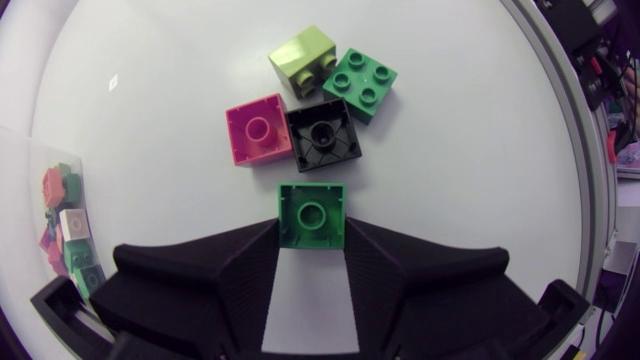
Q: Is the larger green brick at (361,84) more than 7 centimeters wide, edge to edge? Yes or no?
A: no
